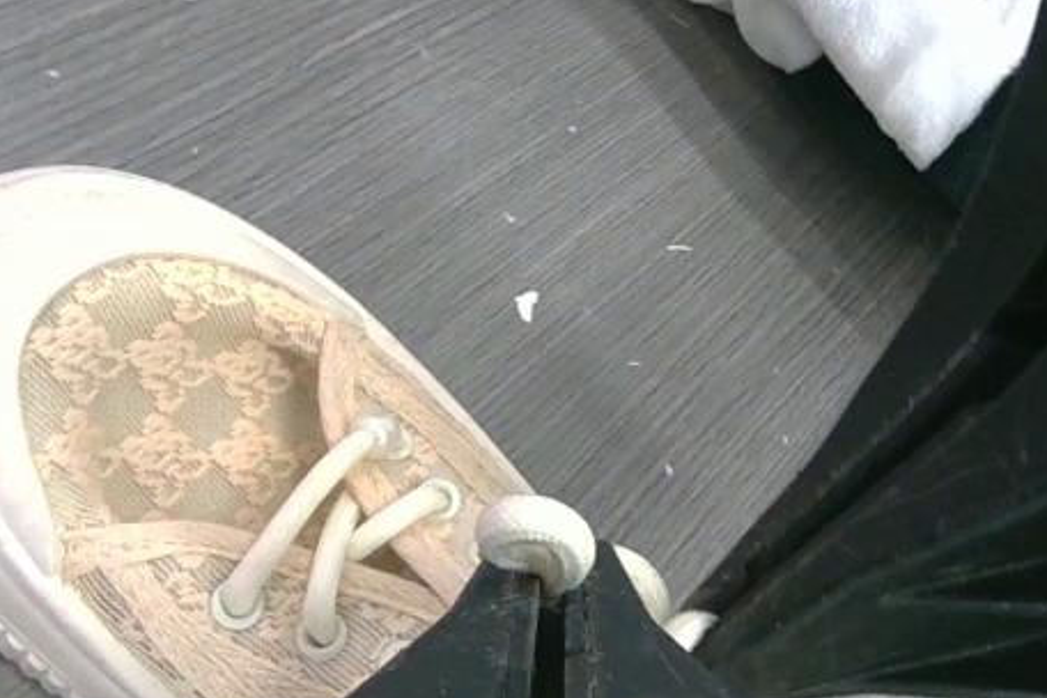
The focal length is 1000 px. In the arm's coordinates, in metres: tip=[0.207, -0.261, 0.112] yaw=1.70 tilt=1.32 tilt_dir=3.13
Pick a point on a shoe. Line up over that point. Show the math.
Shoe: pixel (182, 478)
Spot straight below the gripper: (346, 664)
Offset right in the picture ≈ -0.046 m
Offset up in the picture ≈ 0.025 m
Picture right, in the arm's axes = (cos(yaw), sin(yaw)) = (cos(1.70), sin(1.70)) = (-0.129, 0.992)
Picture up, in the arm's axes = (-sin(yaw), cos(yaw)) = (-0.992, -0.129)
Move = offset right * picture right + offset up * picture up = -0.046 * (-0.129, 0.992) + 0.025 * (-0.992, -0.129) = (-0.019, -0.049) m
New position = tip + move = (0.207, -0.261) + (-0.019, -0.049) = (0.188, -0.310) m
Length of the move = sqrt((-0.019)^2 + (-0.049)^2) = 0.053 m
Lined up already (within 0.02 m)? 0.053 >= 0.02, so no
